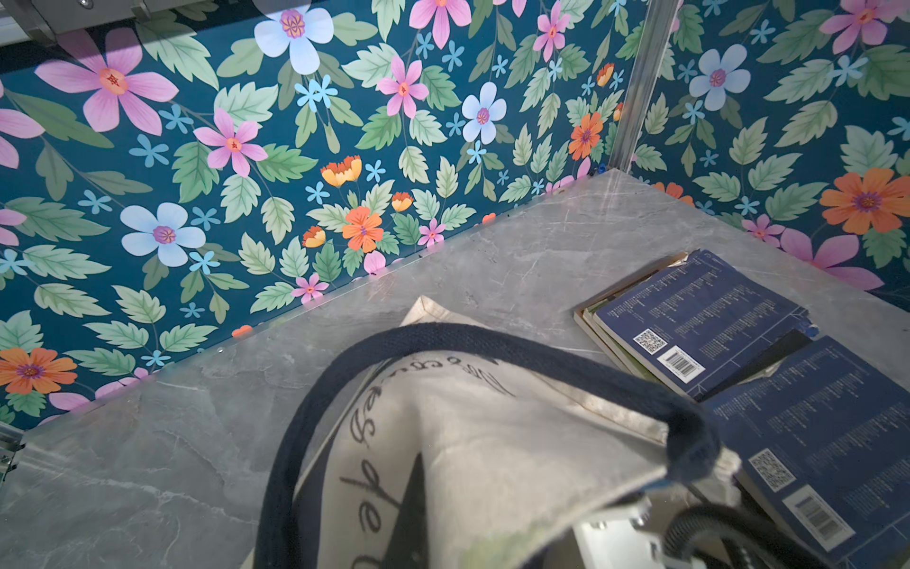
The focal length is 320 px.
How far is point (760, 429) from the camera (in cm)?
29.4
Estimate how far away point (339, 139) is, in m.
0.455
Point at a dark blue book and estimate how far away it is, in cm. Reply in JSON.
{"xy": [699, 323], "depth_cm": 37.8}
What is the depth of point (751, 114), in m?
0.512
